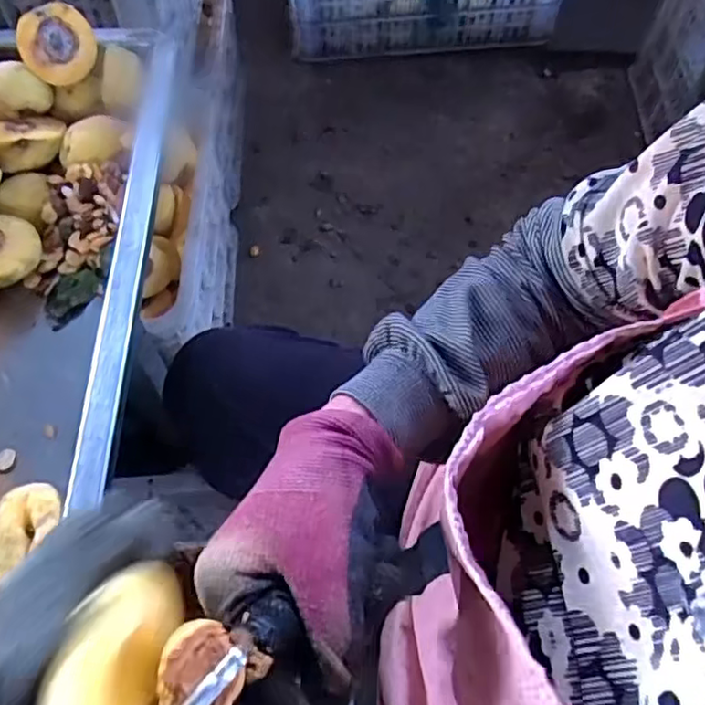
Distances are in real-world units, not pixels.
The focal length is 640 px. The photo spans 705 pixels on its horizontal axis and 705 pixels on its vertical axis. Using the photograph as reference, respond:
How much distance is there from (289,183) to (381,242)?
196mm

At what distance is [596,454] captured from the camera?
0.869 ft

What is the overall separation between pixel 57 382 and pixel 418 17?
997 millimetres

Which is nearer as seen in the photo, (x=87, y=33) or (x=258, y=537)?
(x=258, y=537)

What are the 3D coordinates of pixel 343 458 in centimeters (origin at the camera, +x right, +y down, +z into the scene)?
(-0.4, 4.8, 29.7)

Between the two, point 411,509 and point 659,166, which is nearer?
point 659,166

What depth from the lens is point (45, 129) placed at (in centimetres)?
51.8

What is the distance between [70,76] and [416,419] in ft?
1.456

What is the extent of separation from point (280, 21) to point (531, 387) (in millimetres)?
1050

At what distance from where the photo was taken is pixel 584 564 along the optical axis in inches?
10.88

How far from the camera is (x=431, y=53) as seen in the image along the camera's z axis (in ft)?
3.937

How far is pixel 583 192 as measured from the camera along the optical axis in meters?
0.332

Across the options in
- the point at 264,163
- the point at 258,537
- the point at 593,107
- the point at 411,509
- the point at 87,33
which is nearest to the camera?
the point at 258,537

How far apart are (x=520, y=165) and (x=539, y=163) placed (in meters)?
0.035

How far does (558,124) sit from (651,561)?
1.094m

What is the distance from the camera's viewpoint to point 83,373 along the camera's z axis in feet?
1.579

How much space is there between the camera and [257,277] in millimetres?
975

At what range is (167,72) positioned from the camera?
21.92 inches

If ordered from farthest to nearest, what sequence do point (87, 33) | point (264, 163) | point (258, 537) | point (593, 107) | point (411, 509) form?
point (593, 107) → point (264, 163) → point (87, 33) → point (411, 509) → point (258, 537)

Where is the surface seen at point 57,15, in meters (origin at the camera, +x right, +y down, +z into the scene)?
(-0.248, -0.284, 0.508)

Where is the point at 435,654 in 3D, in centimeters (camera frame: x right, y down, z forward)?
(4.6, 16.8, 37.5)

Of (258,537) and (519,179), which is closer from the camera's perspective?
(258,537)

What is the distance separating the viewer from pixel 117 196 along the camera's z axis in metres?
0.491
